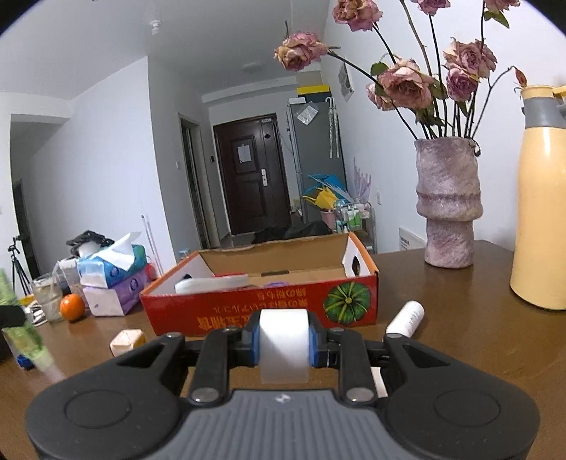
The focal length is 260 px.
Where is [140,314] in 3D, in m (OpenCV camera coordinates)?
(-0.272, 0.112, 0.438)

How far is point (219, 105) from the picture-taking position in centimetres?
412.6

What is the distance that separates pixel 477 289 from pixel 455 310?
0.082 meters

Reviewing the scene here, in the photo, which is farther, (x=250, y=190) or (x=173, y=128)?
(x=250, y=190)

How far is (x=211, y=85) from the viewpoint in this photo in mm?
3526

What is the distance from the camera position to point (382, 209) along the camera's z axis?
1.694m

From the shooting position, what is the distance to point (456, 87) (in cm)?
26.3

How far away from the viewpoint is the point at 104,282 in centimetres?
41.3

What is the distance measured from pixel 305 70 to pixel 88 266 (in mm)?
3752

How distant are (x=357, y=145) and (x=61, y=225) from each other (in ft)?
12.164

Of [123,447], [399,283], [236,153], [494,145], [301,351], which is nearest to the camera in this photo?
[123,447]

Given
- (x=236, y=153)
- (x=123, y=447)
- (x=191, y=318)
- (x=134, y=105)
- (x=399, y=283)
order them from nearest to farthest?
(x=123, y=447) < (x=191, y=318) < (x=399, y=283) < (x=134, y=105) < (x=236, y=153)

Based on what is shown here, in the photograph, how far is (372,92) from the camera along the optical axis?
419 mm

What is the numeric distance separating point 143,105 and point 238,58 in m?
1.463

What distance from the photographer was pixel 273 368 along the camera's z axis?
0.337 feet

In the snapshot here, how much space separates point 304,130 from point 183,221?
1.780m

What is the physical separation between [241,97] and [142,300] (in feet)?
15.539

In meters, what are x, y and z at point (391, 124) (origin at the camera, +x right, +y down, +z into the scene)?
(0.575, -0.701, 1.206)

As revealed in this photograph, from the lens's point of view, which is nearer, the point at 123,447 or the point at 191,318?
the point at 123,447

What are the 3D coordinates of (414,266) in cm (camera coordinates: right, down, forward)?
(25.3, 2.1, 46.9)

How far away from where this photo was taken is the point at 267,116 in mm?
4205

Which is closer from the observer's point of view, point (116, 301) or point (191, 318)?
point (191, 318)

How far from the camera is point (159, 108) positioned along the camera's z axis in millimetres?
2455
